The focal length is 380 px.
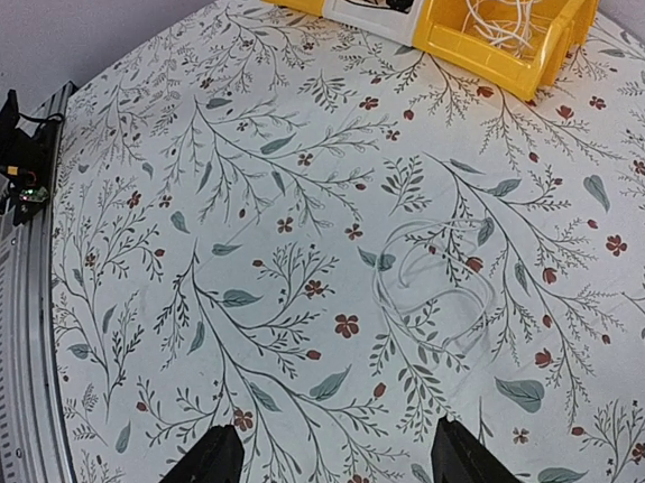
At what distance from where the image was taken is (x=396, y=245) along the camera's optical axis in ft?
0.86

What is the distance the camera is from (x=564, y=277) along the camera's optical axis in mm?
218

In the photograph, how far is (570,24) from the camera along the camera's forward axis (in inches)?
8.70

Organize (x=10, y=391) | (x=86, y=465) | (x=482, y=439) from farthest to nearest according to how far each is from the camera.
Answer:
1. (x=10, y=391)
2. (x=86, y=465)
3. (x=482, y=439)

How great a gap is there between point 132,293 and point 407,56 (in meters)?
0.34

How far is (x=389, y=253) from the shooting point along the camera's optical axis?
0.26 meters

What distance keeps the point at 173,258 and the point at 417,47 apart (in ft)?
0.93

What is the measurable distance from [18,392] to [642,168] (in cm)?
62.6

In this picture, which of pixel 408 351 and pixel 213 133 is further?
pixel 213 133

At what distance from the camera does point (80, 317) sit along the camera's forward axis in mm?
313

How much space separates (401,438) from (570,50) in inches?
15.19

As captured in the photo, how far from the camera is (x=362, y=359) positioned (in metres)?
0.23

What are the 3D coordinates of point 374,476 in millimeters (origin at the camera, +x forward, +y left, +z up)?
(199, -31, -142)

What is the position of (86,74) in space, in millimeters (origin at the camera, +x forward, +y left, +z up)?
(582, 446, 316)

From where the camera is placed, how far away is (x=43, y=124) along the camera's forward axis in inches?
19.87

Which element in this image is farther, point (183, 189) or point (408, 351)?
point (183, 189)

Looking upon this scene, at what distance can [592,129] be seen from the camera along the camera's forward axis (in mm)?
257

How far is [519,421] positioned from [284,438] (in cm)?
14.8

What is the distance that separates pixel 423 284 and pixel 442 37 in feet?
0.69

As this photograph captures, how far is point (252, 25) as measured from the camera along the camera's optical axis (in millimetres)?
448

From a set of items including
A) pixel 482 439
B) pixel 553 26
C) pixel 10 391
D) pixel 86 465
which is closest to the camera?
pixel 482 439

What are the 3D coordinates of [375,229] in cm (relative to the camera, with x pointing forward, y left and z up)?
(27.2, -3.8, 0.9)

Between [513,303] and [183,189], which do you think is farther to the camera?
[183,189]
